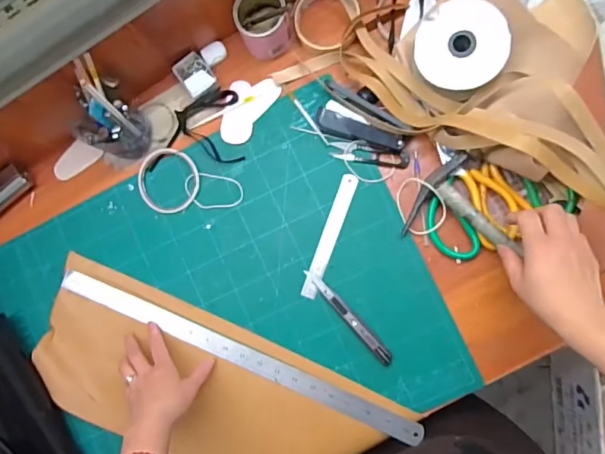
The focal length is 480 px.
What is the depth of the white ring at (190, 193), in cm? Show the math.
Opposite edges: (168, 147), (168, 214)
Physical size ≈ 9.3 cm
Apparent size = 214 − 147 = 67 px
Depth = focal length × physical size / apparent size = 480 × 9.3 / 67 = 66.6 cm
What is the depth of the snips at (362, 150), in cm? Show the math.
Opposite edges: (331, 146), (409, 157)
Physical size ≈ 10.3 cm
Apparent size = √((409 − 331)² + (157 − 146)²) = 79 px
Depth = focal length × physical size / apparent size = 480 × 10.3 / 79 = 62.6 cm
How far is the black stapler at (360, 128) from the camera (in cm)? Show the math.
Opposite edges: (318, 111), (400, 153)
Physical size ≈ 12.0 cm
Apparent size = √((400 − 318)² + (153 − 111)²) = 92 px
Depth = focal length × physical size / apparent size = 480 × 12.0 / 92 = 62.6 cm
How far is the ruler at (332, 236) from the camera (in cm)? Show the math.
Opposite edges: (352, 174), (305, 298)
Physical size ≈ 17.5 cm
Apparent size = √((352 − 305)² + (298 − 174)²) = 133 px
Depth = focal length × physical size / apparent size = 480 × 17.5 / 133 = 63.2 cm
